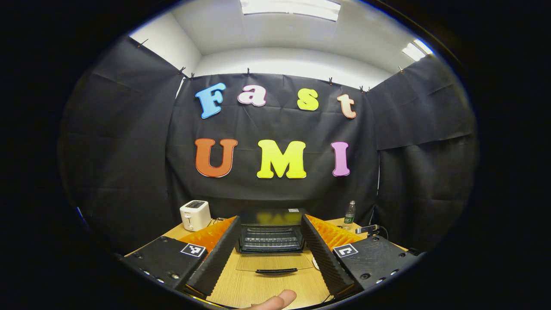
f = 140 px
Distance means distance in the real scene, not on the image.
<question>how far between pixel (179, 226) and pixel (293, 56)</question>
<answer>~1961 mm</answer>
<question>Can you tell how far pixel (274, 69) is from the camera?</question>
<answer>~1057 mm</answer>
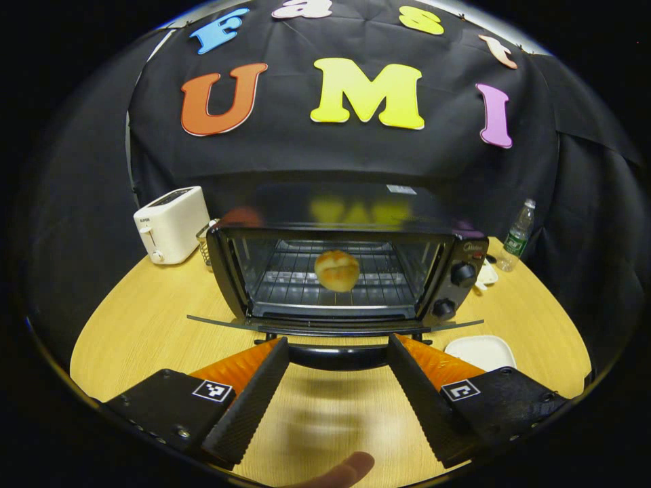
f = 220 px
<question>how far between pixel (441, 188) and pixel (409, 354)</question>
<answer>~606 mm</answer>
<question>Can you tell how far pixel (409, 354) is from the camera?</question>
<answer>~105 mm</answer>
